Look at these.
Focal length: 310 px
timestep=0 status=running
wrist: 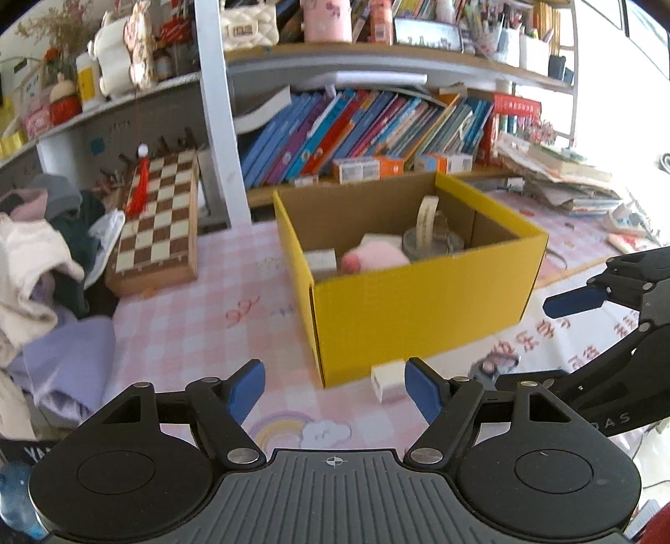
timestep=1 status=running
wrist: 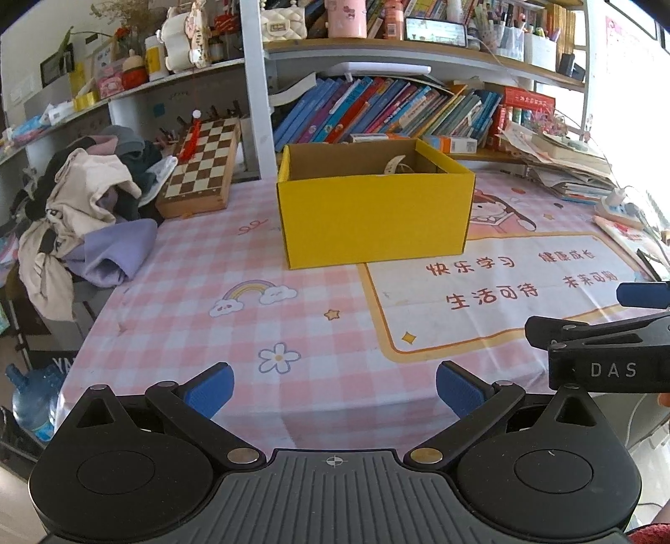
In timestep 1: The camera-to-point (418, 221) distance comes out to 36.9 centimetres.
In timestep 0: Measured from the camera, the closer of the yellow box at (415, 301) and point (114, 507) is point (114, 507).
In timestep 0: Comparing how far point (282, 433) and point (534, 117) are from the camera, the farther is point (534, 117).
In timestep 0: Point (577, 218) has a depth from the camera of 55.9 centimetres.
